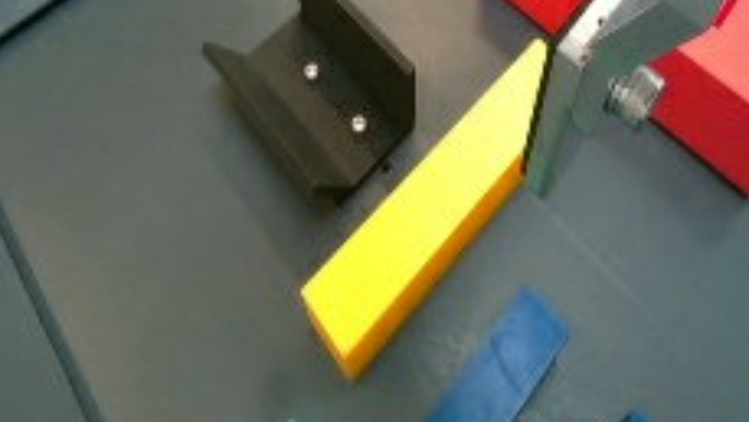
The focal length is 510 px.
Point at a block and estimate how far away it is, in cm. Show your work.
Location: (377, 276)
Endpoints: (407, 178), (475, 235)
Size in the image = sqrt((475 - 407)**2 + (235 - 178)**2) = 89 px
True size ~ 5.2 cm
Depth = focal length * true size / size in the image = 510 * 5.2 / 89 = 29.8 cm
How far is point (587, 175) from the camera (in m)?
0.341
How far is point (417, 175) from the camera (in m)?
0.299
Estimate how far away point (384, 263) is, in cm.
27.6
